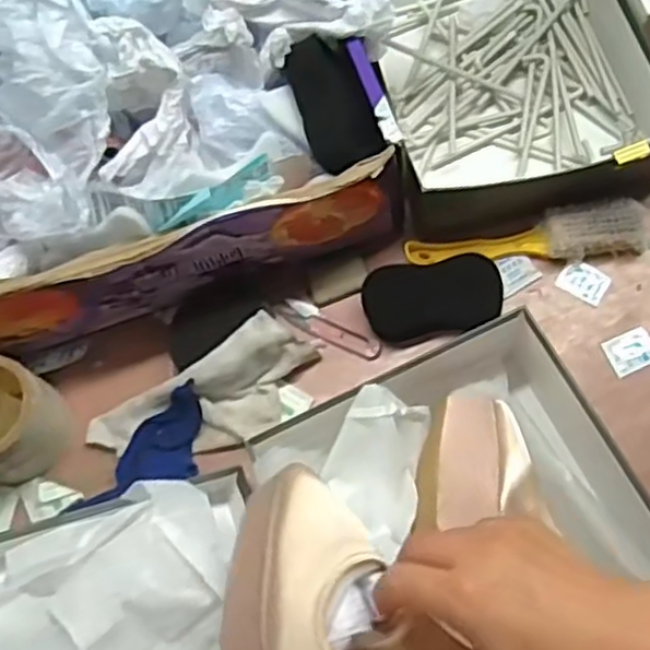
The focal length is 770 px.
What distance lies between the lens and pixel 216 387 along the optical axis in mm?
683

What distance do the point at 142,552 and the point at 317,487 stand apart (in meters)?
0.122

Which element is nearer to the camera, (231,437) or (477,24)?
(231,437)

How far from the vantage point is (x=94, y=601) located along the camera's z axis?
469 millimetres

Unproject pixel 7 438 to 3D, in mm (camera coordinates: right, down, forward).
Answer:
(-244, 86, 652)

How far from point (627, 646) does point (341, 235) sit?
0.450m

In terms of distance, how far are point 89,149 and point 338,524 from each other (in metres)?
0.369

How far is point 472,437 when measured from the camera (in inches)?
23.13

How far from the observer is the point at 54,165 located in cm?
63.0

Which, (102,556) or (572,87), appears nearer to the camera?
(102,556)

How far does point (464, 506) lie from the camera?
1.833ft

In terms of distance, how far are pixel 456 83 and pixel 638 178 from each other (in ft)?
0.691

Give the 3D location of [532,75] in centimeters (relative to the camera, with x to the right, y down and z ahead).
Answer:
(21.7, -26.1, 76.6)

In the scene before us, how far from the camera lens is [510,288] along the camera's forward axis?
2.324 ft

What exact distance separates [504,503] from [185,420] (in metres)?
0.286

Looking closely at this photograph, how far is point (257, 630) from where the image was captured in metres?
0.438

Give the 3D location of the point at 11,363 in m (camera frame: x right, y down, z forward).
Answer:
(-0.247, 0.028, 0.662)

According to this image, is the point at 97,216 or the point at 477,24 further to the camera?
the point at 477,24

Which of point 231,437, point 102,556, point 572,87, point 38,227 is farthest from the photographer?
point 572,87

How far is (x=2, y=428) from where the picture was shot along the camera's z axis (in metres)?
0.647

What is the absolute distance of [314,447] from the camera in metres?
0.608

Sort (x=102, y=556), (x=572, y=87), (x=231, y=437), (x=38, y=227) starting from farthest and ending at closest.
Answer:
(x=572, y=87) > (x=231, y=437) > (x=38, y=227) > (x=102, y=556)
